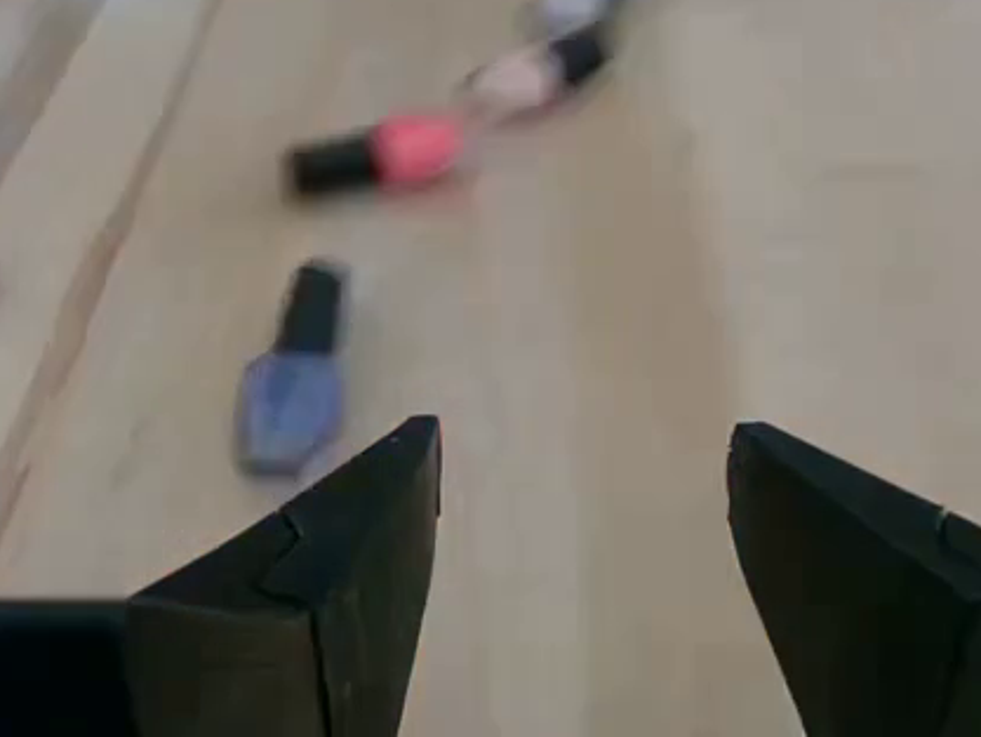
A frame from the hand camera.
Still short of the purple bottle at [295, 380] after the jaws advance 40 mm straight ahead? (Y/N)
Y.
Quick one: lateral offset from the jaws to the purple bottle at [295, 380] in mm? Use signs: + is right.
-64
